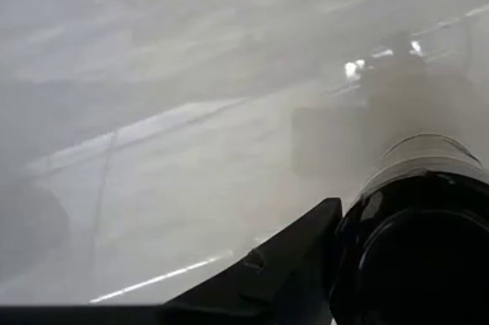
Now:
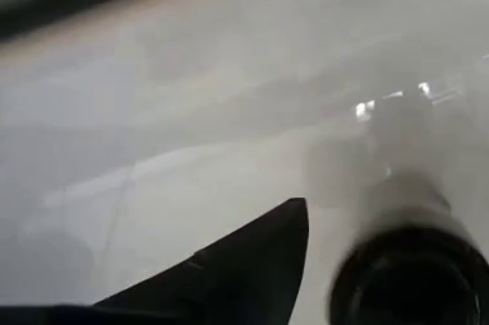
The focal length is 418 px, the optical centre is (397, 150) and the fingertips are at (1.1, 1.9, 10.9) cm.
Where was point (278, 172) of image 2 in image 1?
[267, 134]
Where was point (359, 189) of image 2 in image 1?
[351, 152]
